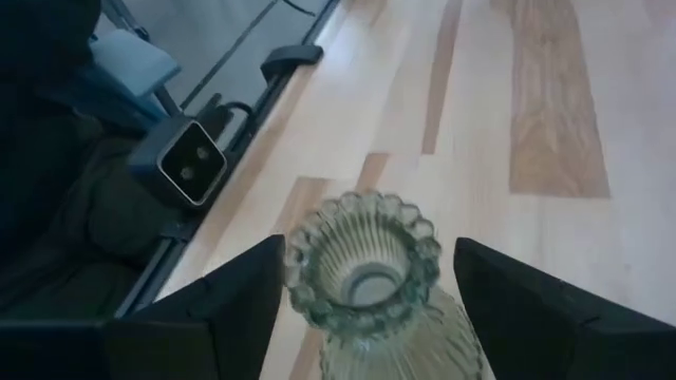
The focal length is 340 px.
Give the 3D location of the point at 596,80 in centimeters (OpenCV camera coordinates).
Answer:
(16.3, -7.1, 21.6)

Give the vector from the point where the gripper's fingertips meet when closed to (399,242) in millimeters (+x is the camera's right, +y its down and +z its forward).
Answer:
(5, -6, -20)

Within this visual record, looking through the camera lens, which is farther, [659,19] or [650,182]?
[659,19]

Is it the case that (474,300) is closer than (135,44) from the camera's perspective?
Yes

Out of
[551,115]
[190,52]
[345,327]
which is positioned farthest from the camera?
[190,52]

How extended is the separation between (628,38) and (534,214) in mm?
165

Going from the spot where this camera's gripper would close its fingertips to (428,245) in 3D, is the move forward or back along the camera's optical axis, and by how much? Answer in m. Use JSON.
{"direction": "back", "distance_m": 0.027}

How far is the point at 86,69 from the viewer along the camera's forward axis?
606 millimetres

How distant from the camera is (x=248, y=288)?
0.244 ft

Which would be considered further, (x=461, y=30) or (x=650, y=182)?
(x=461, y=30)

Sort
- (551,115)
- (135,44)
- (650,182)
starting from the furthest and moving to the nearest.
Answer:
(135,44)
(551,115)
(650,182)

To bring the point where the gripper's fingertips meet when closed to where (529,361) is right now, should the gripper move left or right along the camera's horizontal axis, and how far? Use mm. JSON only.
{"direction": "right", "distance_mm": 28}

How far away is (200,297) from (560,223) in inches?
6.54

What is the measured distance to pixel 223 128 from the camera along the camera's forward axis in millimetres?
252

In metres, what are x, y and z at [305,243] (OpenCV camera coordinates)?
(-0.009, 0.013, 0.090)

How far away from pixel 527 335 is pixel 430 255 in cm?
2.5

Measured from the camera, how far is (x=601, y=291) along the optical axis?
142mm

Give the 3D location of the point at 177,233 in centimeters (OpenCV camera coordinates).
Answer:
(-10.6, 2.7, 22.5)

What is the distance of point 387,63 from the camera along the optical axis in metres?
0.288

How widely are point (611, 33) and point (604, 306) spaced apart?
0.265m

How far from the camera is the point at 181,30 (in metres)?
2.611

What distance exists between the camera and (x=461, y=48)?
0.905 feet

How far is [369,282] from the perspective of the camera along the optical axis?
0.096m

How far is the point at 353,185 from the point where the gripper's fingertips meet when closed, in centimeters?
10.7

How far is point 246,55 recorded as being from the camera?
2.076 metres

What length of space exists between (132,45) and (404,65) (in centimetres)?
56.2

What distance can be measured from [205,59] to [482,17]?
222.0 centimetres
